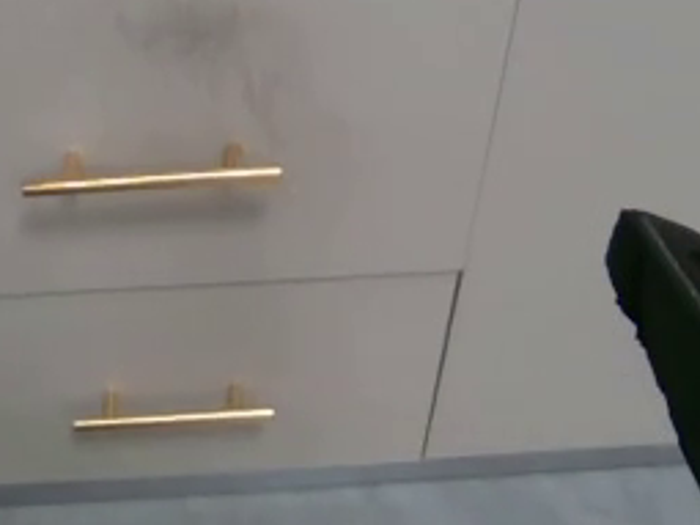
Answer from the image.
distance camera to the drawer fronts located at (149,119) - 52 cm
camera depth of the point at (34,350) - 64 cm
farther item, the point at (223,240) vs the point at (550,501) - the point at (550,501)
the point at (75,380) depth from viewpoint - 68 cm
the point at (61,147) depth estimate - 52 cm
